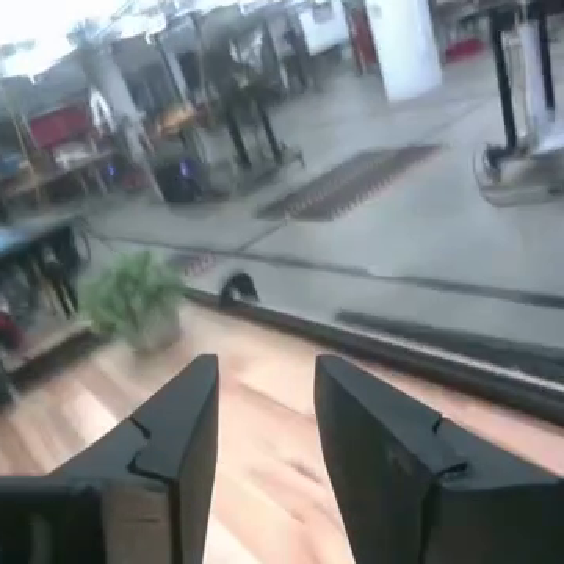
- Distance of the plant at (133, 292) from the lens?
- around 68.7 cm
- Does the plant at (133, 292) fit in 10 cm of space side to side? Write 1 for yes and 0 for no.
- 0
